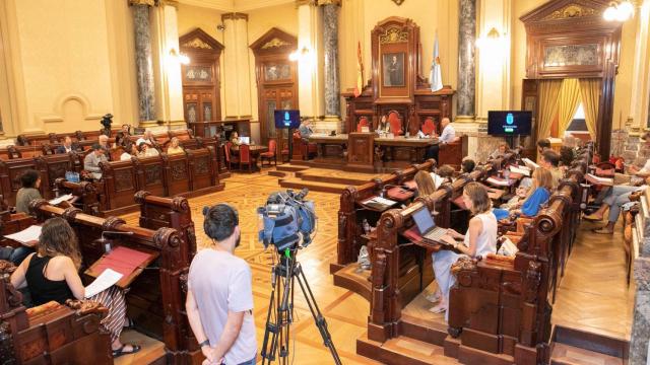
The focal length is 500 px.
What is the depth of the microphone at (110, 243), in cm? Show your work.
Edge pixels: (104, 253), (132, 232)
Physical size across the line of sight ~ 28.3 cm
Size in the image = sqrt((132 - 104)**2 + (253 - 232)**2) = 35 px
Distance = focal length * physical size / size in the image = 500 * 28.3 / 35 = 404.3 cm
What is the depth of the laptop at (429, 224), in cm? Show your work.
Edge pixels: (415, 211), (443, 243)
Physical size across the line of sight ~ 35.6 cm
Size in the image = sqrt((443 - 415)**2 + (243 - 211)**2) = 43 px
Distance = focal length * physical size / size in the image = 500 * 35.6 / 43 = 414.0 cm
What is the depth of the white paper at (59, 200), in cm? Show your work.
Edge pixels: (49, 203), (72, 195)
Physical size across the line of sight ~ 30.2 cm
Size in the image = sqrt((72 - 49)**2 + (203 - 195)**2) = 24 px
Distance = focal length * physical size / size in the image = 500 * 30.2 / 24 = 629.2 cm
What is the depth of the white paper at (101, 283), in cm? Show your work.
Edge pixels: (86, 298), (115, 271)
Physical size across the line of sight ~ 28.3 cm
Size in the image = sqrt((115 - 86)**2 + (298 - 271)**2) = 40 px
Distance = focal length * physical size / size in the image = 500 * 28.3 / 40 = 353.8 cm
